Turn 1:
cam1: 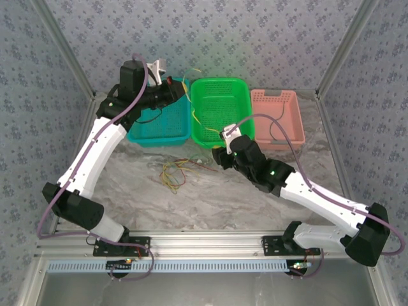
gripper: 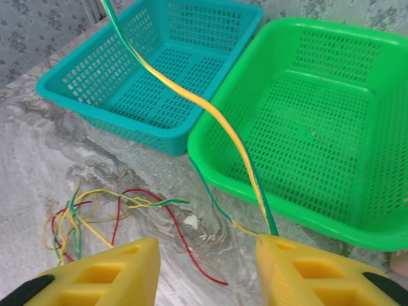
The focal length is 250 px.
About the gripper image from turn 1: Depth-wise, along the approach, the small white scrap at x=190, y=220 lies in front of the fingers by 8.0 in.
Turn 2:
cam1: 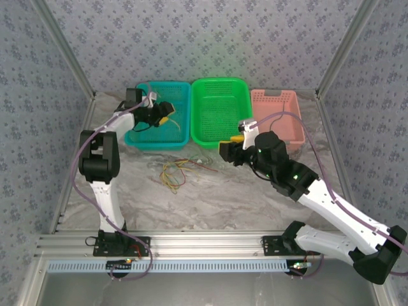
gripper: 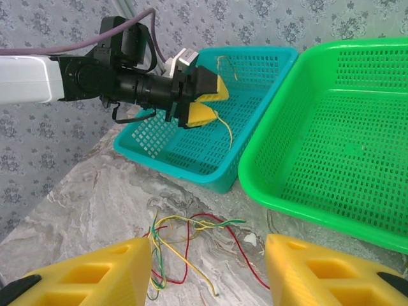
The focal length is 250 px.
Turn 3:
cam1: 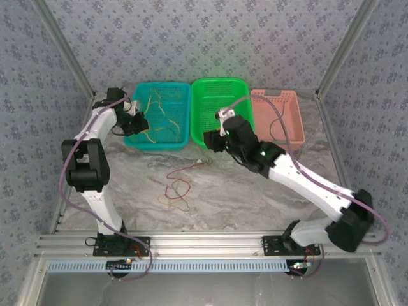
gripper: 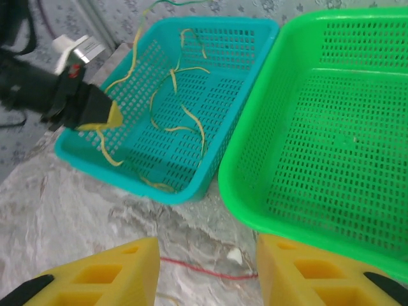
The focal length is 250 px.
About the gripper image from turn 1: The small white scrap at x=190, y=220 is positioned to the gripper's left.
